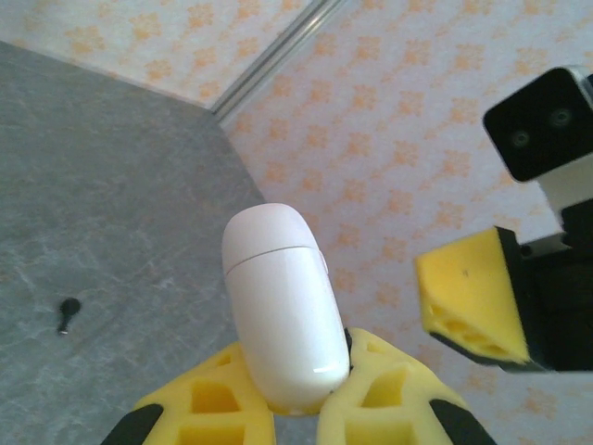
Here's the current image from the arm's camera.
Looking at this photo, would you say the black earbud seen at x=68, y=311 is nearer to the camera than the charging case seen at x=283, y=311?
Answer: No.
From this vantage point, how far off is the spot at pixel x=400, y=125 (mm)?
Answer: Around 699 mm.
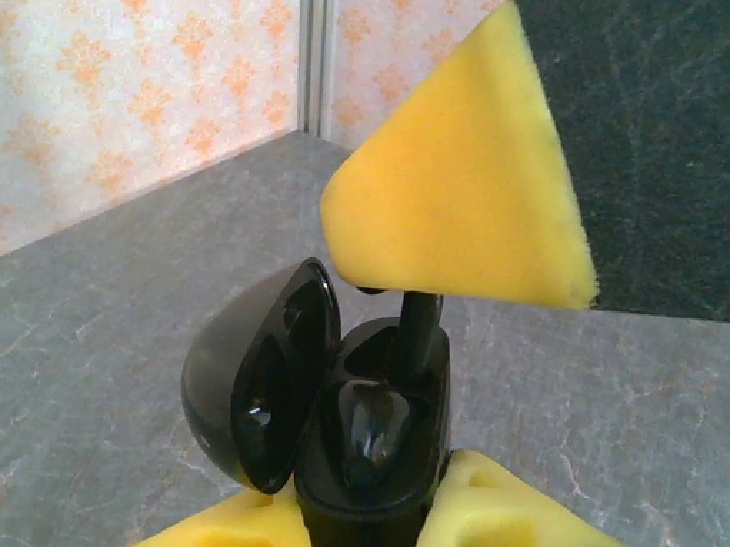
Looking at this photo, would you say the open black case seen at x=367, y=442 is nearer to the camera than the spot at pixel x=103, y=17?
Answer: Yes.
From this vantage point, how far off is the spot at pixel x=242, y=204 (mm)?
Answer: Around 679 mm.
